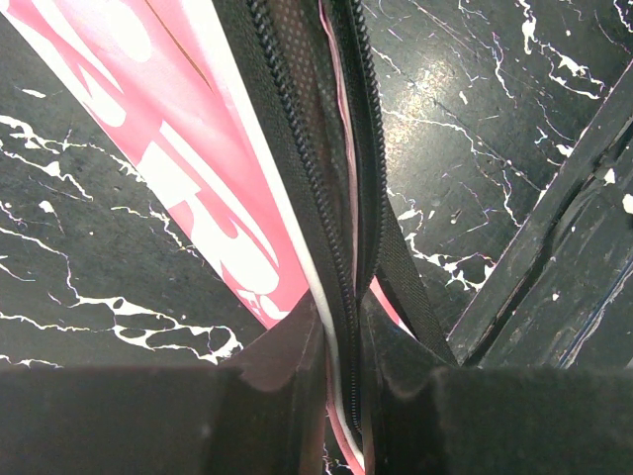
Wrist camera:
1. The spot at pixel [305, 155] further away than the spot at pixel [443, 70]?
No.
2. The spot at pixel [626, 365] further away than the spot at pixel [422, 55]?
Yes.
3. The spot at pixel [619, 40] further away than the spot at pixel [85, 124]?
Yes.
